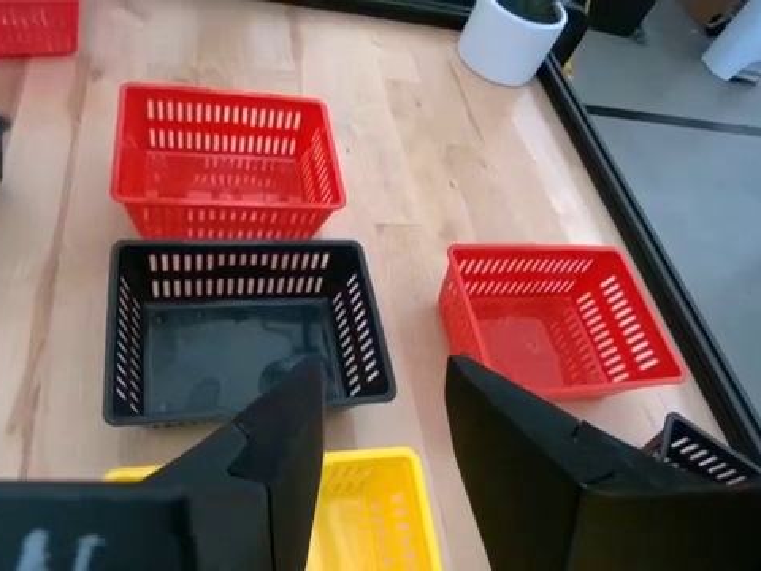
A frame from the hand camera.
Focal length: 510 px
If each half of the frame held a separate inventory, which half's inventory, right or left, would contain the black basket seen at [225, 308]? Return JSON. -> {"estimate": "left"}
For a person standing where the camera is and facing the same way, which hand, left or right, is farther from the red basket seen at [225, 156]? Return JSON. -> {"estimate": "right"}
